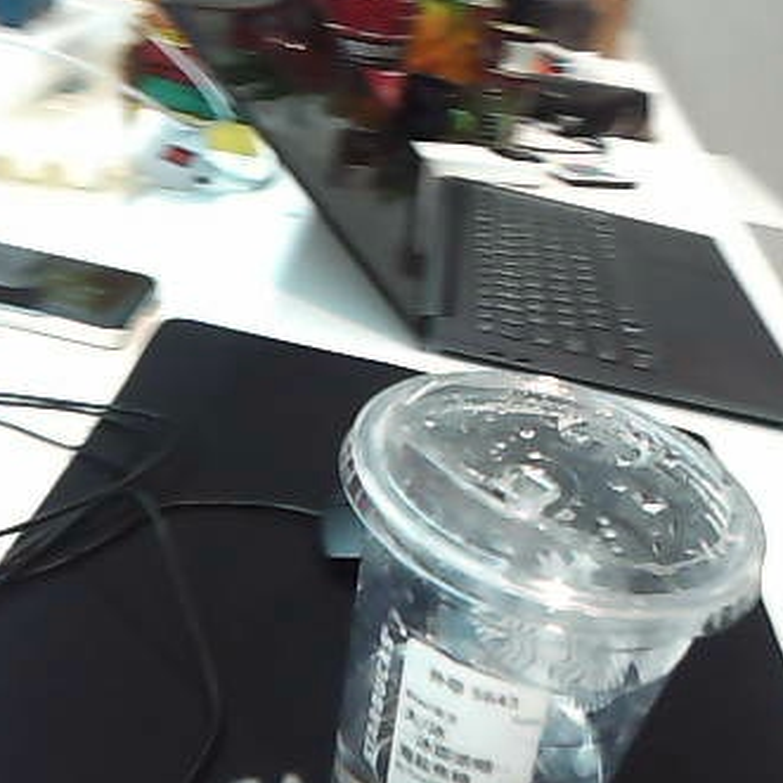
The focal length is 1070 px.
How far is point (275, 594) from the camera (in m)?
0.371
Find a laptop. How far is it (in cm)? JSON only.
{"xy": [509, 277], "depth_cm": 66.4}
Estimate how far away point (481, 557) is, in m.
0.214
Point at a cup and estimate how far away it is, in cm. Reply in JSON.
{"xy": [557, 538], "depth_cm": 22.3}
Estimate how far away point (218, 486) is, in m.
0.421
